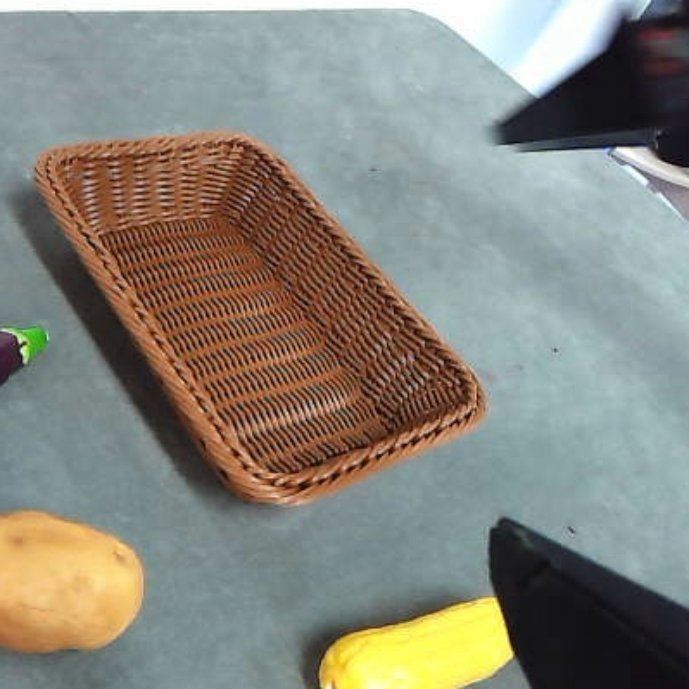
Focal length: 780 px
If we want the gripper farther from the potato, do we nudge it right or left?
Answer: right
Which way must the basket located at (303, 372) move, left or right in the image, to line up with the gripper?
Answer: left
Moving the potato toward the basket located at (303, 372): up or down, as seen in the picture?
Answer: up
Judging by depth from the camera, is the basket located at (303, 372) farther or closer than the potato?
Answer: farther
